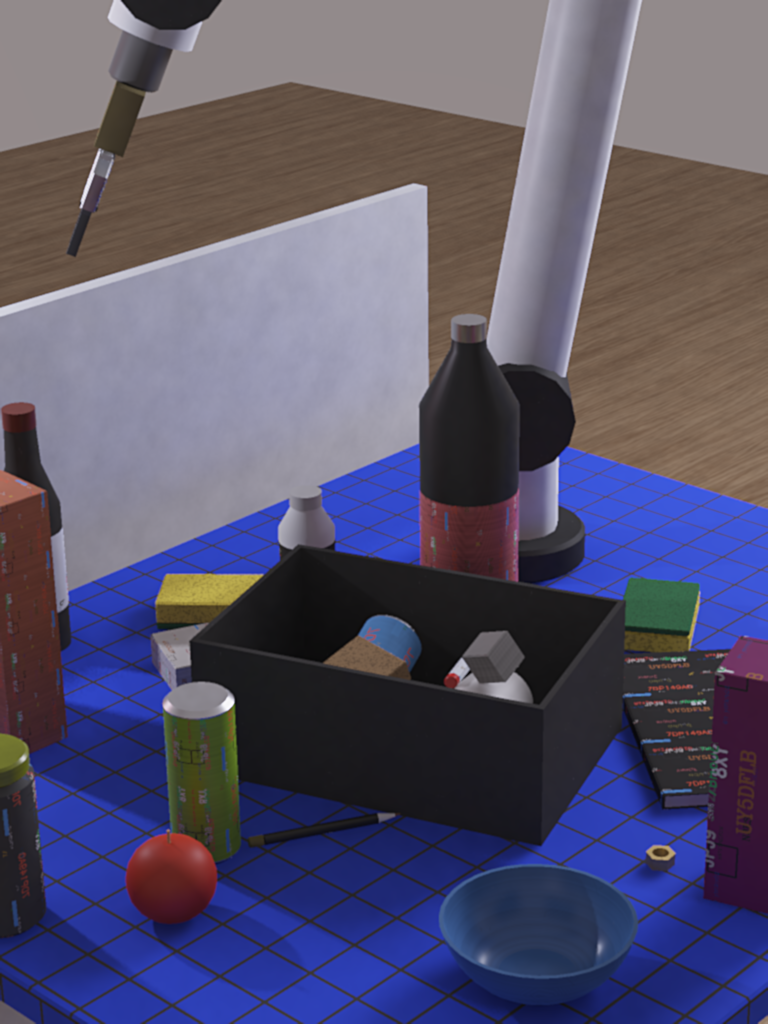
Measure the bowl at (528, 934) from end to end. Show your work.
Physical size: about 13.2 cm
Opposite edges: (442, 934), (635, 934)
Apparent size = 635 - 442 = 193 px
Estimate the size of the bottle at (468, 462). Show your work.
Physical size: about 22.7 cm
Opposite edges: (467, 572), (470, 314)
Apparent size = sqrt((470 - 467)^2 + (572 - 314)^2) = 258 px
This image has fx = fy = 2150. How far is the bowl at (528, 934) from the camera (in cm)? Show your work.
Depth = focal length * physical size / apparent size = 2150 * 13.2 / 193 = 147.0 cm
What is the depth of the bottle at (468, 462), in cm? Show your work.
Depth = focal length * physical size / apparent size = 2150 * 22.7 / 258 = 189.2 cm
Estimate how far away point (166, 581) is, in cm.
203.1
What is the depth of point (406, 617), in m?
1.86
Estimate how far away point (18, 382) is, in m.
2.08
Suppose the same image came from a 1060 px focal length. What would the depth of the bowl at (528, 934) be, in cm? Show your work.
Depth = focal length * physical size / apparent size = 1060 * 13.2 / 193 = 72.5 cm
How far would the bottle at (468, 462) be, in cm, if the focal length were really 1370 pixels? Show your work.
Depth = focal length * physical size / apparent size = 1370 * 22.7 / 258 = 120.5 cm
